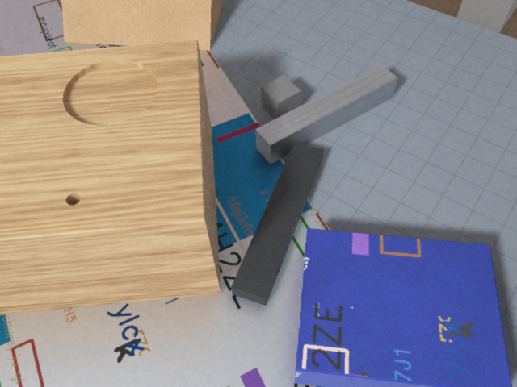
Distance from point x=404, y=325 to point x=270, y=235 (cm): 8
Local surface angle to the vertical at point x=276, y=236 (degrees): 90
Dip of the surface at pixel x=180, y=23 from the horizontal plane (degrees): 52
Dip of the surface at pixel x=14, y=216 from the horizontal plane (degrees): 0
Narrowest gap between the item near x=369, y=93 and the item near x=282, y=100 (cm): 1
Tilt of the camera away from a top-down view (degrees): 35
